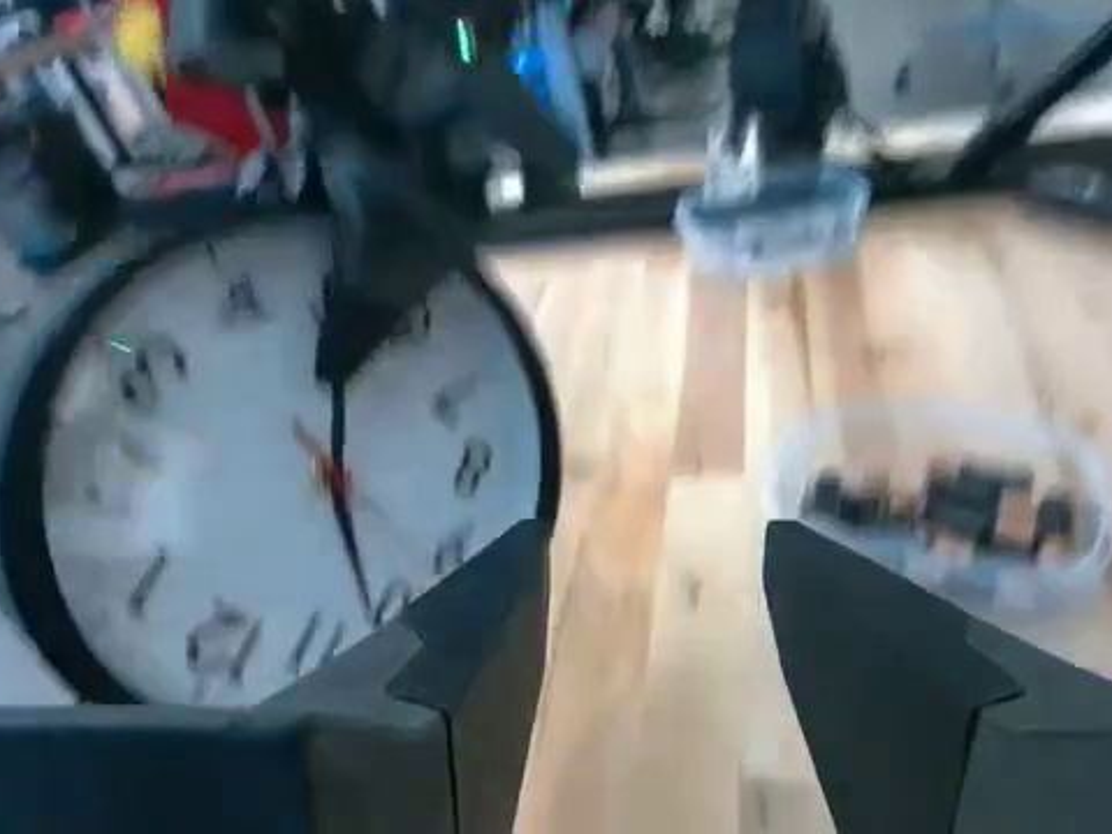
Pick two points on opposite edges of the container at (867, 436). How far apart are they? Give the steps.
True span ≈ 17.7 cm
Edges: (807, 421), (1108, 563)
Span in pixels = √((1108 - 807)² + (563 - 421)²) = 333 px
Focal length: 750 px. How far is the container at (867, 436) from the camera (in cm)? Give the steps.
Distance = focal length · true span / span in pixels = 750 · 17.7 / 333 = 39.9 cm
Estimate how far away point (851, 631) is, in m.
0.079
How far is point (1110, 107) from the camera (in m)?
0.642
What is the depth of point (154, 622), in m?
0.226
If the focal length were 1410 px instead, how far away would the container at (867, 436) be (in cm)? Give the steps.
Distance = focal length · true span / span in pixels = 1410 · 17.7 / 333 = 74.9 cm
